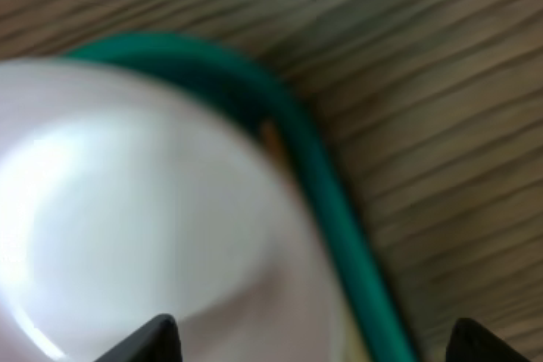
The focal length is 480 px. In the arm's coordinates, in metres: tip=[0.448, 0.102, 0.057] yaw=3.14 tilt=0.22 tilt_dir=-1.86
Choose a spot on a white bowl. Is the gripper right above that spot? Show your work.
White bowl: at (69, 208)
Spot straight below the gripper: (300, 233)
Offset right in the picture ≈ -0.066 m
Offset up in the picture ≈ 0.014 m
Picture right, in the arm's axes = (cos(yaw), sin(yaw)) = (cos(3.14), sin(3.14)) = (-1.000, 0.002)
Picture up, in the arm's axes = (-sin(yaw), cos(yaw)) = (-0.002, -1.000)
Move = offset right × picture right + offset up × picture up = -0.066 × (-1.000, 0.002) + 0.014 × (-0.002, -1.000) = (0.066, -0.014) m
Target = tip + move = (0.448, 0.102) + (0.066, -0.014) = (0.514, 0.088) m
Length of the move = √(0.066² + (-0.014)²) = 0.067 m
Lined up (within 0.02 m)? 0.067 ≥ 0.02, so no
